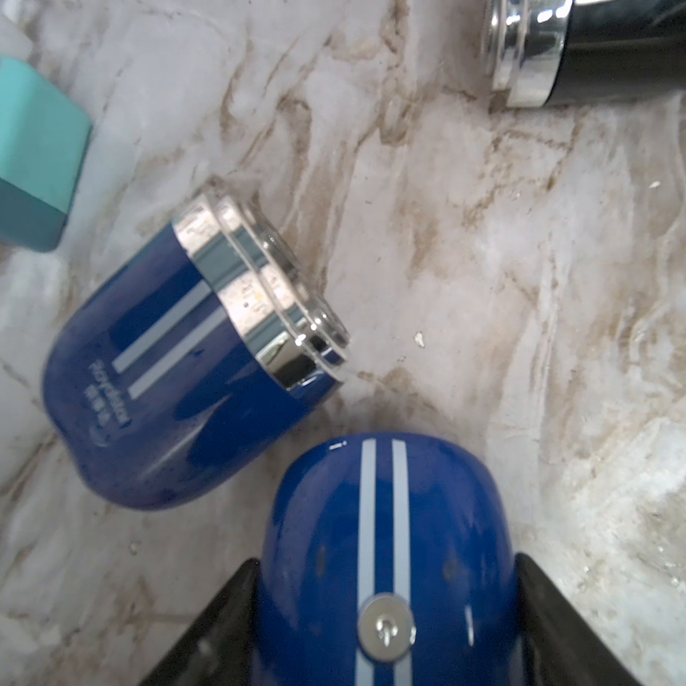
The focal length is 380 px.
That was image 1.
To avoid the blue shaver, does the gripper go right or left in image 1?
right

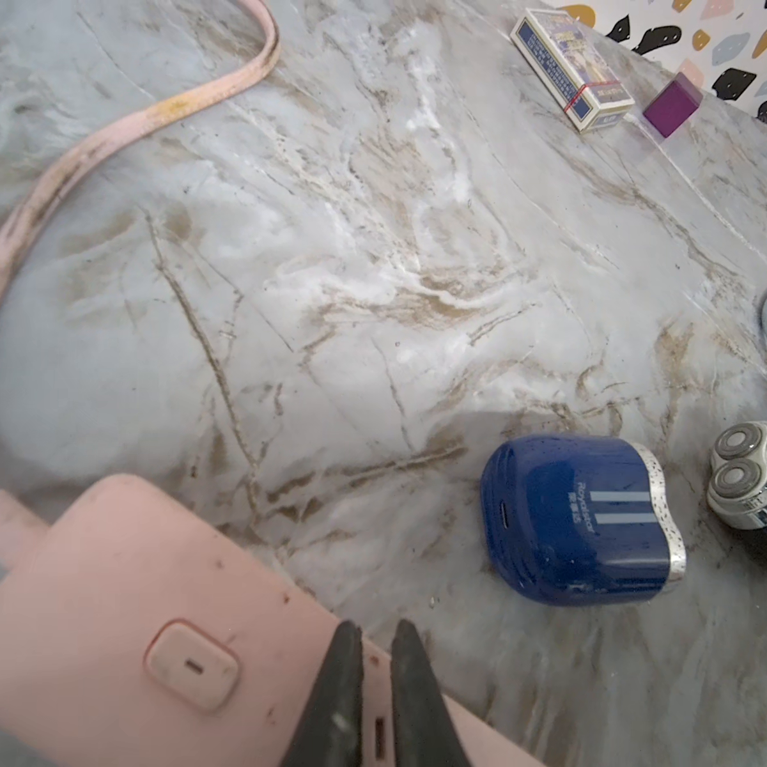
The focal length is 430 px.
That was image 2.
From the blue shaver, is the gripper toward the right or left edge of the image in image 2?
left

